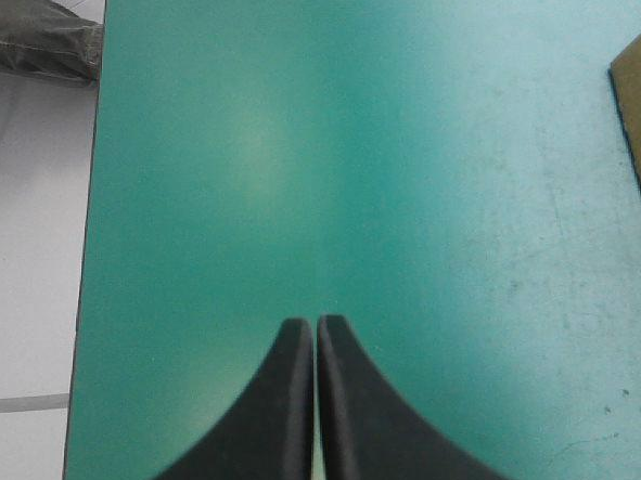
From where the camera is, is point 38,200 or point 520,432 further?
point 38,200

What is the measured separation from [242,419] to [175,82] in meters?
0.388

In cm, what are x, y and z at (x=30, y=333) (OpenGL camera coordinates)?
(-77.1, -24.8, -143.5)

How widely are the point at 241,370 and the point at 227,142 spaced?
0.164 metres

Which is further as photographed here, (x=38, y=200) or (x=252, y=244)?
(x=38, y=200)

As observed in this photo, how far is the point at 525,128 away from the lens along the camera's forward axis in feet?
1.118

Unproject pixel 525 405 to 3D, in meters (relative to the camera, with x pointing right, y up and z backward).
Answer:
(0.113, -0.091, -0.306)

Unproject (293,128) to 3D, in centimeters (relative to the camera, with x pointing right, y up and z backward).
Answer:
(-2.0, 8.1, -38.5)

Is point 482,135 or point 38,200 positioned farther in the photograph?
point 38,200

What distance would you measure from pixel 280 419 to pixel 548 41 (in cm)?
34.9

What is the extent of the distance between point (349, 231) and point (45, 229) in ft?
4.588

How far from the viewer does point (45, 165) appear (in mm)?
1558

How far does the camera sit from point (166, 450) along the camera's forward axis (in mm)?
355

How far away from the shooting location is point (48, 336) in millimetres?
1419

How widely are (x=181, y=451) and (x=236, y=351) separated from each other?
0.228 ft

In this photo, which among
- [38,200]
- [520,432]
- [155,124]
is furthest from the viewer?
[38,200]

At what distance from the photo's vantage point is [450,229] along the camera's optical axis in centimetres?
33.9

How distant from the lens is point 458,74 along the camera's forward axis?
1.187ft

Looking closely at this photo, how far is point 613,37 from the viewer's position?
1.113 feet

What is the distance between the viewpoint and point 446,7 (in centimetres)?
37.7

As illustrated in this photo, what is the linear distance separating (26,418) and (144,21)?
49.60 inches

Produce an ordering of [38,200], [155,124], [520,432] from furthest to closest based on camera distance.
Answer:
[38,200]
[155,124]
[520,432]

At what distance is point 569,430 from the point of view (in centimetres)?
29.8
